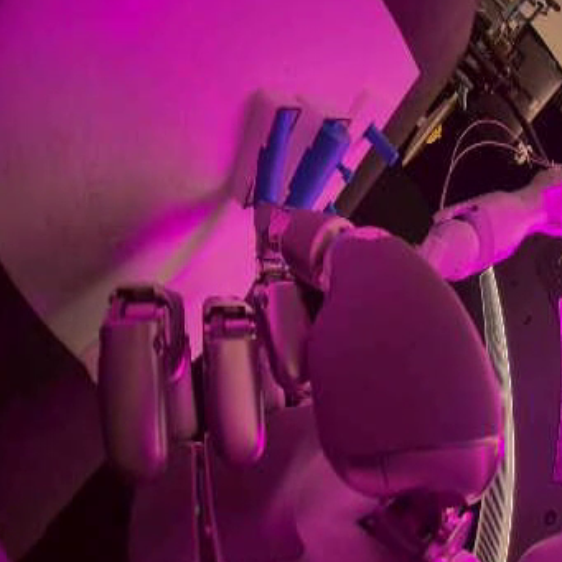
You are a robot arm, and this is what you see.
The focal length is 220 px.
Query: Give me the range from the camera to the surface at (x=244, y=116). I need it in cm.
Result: Approximately 9.7 cm
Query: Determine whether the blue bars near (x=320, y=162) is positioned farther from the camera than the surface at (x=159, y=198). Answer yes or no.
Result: Yes
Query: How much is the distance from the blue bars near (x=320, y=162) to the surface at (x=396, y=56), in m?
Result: Approximately 0.134 m
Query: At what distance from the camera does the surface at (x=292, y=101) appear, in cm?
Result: Approximately 9.9 cm
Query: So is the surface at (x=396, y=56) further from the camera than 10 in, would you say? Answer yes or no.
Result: No
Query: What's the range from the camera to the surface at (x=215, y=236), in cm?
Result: Approximately 15.5 cm
